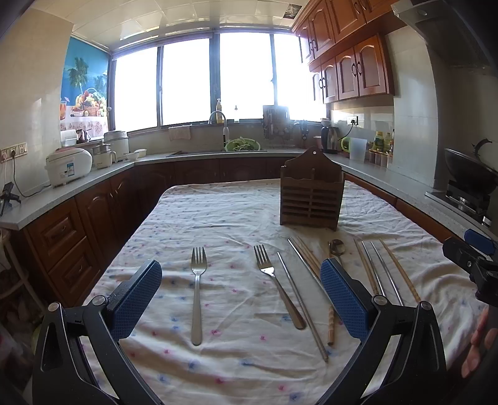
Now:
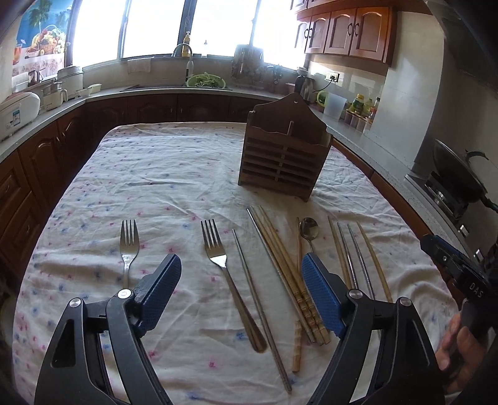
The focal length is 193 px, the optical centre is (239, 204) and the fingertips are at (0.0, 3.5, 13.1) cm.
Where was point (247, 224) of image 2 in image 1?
[289, 249]
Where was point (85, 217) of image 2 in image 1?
[159, 248]
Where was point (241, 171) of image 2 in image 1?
[281, 214]
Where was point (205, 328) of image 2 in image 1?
[258, 313]
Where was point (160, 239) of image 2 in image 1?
[223, 260]
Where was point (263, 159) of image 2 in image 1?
[296, 201]
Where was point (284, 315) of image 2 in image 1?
[320, 304]
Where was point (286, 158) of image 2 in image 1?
[313, 197]
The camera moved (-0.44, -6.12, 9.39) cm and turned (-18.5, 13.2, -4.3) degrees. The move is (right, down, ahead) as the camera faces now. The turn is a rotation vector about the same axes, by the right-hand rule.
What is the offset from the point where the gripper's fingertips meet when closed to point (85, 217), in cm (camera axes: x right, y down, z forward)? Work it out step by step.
Same point in image 1: (159, 248)
Lens distortion: large, but it has little effect on this depth
Corrected for the turn = (159, 248) rotated by (18.5, -13.2, 4.3) degrees = (101, 178)
Parallax in y = 178 - 217 = -39 px
Pixels from centre = 178 - 204 = -26 px
Depth = (focal length * move down - pixels from centre * move ahead) / parallax = (193 * (-6.12) - (-26) * 9.39) / (-39) = (-1181.16 - (-244.14)) / (-39) = -937.02 / (-39) = 24.0 cm
Right of the camera ≈ -25.2 cm
Down from the camera ≈ 2.2 cm
From the fingertips = (right, down, depth) - fingertips = (-25.2, 2.2, 24.0) - (0.0, 3.5, 13.1) = (-25.2, -1.3, 10.9) cm
Between the fingers? no
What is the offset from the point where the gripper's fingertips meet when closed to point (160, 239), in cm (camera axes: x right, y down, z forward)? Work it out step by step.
Same point in image 1: (223, 260)
Lens distortion: small
Corrected for the turn = (223, 260) rotated by (18.5, -13.2, 4.3) degrees = (176, 194)
Parallax in y = 194 - 239 = -45 px
Pixels from centre = 194 - 204 = -10 px
Depth = (focal length * move down - pixels from centre * move ahead) / parallax = (193 * (-6.12) - (-10) * 9.39) / (-45) = (-1181.16 - (-93.9)) / (-45) = -1087.26 / (-45) = 24.2 cm
Right of the camera ≈ -10.7 cm
Down from the camera ≈ 4.7 cm
From the fingertips = (right, down, depth) - fingertips = (-10.7, 4.7, 24.2) - (0.0, 3.5, 13.1) = (-10.7, 1.2, 11.1) cm
Between the fingers? no
